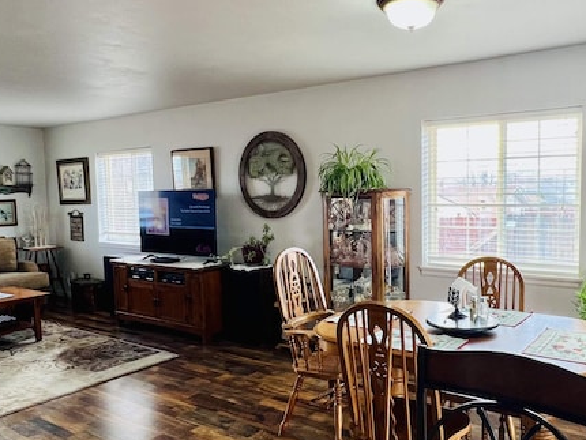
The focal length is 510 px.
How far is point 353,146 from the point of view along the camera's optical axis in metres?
4.53

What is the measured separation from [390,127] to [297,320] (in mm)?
2016

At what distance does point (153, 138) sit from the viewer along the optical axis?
248 inches

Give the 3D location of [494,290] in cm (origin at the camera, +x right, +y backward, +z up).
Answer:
(127, -310, -45)

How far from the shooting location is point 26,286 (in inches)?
258

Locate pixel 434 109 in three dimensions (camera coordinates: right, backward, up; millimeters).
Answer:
(1138, -4014, 888)

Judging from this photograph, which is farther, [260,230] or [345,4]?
[260,230]

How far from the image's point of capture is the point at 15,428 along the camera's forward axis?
3455 millimetres

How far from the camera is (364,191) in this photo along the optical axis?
387 cm

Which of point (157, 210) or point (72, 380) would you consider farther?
point (157, 210)

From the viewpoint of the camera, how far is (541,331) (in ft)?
7.76

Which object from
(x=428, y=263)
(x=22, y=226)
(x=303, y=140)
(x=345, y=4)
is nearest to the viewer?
(x=345, y=4)

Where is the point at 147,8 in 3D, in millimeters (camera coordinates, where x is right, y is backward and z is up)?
(-747, -2785, 1102)

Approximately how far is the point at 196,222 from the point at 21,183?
11.2ft

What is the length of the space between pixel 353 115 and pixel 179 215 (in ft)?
7.62

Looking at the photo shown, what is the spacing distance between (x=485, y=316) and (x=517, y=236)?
1.47 meters

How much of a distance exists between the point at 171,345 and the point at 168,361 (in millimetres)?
536

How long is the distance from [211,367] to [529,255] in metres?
2.75

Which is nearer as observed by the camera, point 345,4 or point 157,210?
point 345,4

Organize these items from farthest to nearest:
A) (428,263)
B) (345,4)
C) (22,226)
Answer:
(22,226), (428,263), (345,4)

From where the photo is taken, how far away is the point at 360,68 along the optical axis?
13.3 ft

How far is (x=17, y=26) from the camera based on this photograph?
3.12 meters

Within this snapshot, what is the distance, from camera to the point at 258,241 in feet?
17.2
